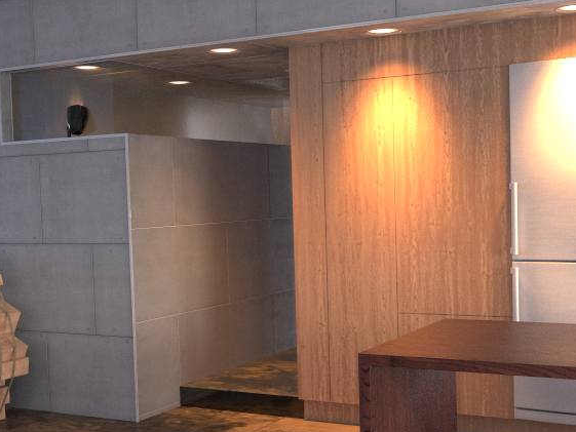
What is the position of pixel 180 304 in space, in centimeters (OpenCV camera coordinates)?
(-86, 71, 724)

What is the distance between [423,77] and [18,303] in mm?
3659

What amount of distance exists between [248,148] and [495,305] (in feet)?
10.2

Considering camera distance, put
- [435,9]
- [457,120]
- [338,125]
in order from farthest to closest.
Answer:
[338,125] → [457,120] → [435,9]

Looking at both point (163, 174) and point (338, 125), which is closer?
point (338, 125)

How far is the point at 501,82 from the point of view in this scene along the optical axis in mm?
5830

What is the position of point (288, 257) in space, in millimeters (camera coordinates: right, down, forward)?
(0, 399, 8803)

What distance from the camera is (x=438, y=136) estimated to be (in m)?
6.04

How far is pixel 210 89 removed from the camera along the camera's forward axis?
316 inches

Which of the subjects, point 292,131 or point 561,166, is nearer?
point 561,166

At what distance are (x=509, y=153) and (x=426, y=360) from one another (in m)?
2.43

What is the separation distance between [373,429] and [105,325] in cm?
342

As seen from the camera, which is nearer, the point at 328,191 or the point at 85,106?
the point at 328,191

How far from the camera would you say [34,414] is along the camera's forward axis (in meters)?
7.09

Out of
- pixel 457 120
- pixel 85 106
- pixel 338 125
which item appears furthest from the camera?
pixel 85 106

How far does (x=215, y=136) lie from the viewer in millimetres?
8077

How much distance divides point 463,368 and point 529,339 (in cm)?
61

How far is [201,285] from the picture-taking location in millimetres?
7506

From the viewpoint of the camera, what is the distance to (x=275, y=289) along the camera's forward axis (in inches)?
338

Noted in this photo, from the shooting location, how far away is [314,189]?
6.50 m

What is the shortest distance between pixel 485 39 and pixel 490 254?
4.55 ft

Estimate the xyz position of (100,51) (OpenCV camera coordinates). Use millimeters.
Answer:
(-1391, -1213, 6780)

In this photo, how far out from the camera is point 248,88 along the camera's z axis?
860 cm
